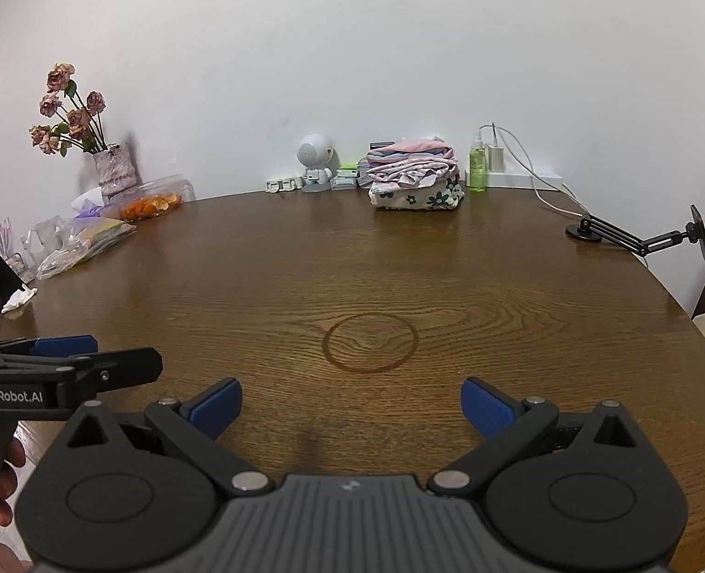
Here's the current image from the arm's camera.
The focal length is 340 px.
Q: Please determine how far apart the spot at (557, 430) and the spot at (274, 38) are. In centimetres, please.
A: 92.1 centimetres
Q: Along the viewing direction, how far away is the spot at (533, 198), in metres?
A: 0.597 metres
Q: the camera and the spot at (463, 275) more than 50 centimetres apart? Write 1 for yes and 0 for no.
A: 0
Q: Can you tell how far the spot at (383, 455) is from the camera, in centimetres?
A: 18.6 centimetres
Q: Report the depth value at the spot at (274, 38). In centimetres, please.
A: 67.5 centimetres
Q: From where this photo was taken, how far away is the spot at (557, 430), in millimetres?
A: 72 millimetres
